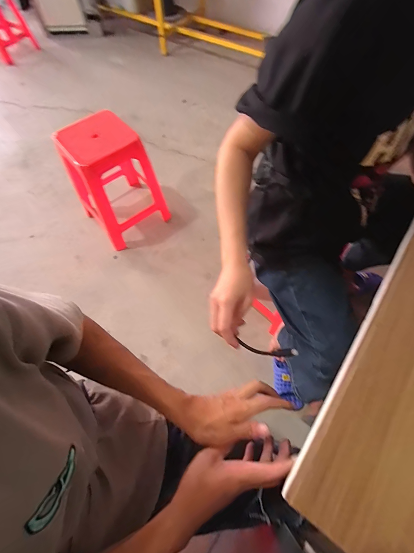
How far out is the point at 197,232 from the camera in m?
1.34

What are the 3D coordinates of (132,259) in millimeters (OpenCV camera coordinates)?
(-354, -80, 1306)

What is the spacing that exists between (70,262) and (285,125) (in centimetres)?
122.9

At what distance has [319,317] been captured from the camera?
1.959 feet

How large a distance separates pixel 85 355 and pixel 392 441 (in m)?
0.39

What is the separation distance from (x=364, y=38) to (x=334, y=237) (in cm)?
38.7

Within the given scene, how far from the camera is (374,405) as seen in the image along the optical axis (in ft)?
1.05

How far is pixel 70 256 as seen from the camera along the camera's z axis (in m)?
1.37

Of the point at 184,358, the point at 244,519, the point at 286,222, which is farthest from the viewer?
the point at 184,358

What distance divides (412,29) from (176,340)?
103.1 centimetres

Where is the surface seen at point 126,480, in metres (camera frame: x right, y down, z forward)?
(-0.115, 0.289, 0.392)

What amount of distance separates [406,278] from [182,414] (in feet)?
1.21

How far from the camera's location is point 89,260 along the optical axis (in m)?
1.35

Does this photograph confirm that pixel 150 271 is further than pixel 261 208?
Yes

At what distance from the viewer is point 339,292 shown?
0.59 m

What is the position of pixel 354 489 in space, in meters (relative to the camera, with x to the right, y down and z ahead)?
(0.150, 0.217, 0.280)

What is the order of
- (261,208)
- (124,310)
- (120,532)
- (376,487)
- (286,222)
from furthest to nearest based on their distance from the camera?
1. (124,310)
2. (261,208)
3. (286,222)
4. (120,532)
5. (376,487)

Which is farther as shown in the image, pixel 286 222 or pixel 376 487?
pixel 286 222

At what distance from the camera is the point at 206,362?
1110 mm

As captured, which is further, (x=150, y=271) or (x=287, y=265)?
(x=150, y=271)

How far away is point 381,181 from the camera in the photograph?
61.6 cm

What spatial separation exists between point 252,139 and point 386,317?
34.3cm

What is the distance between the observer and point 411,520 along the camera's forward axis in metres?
0.27
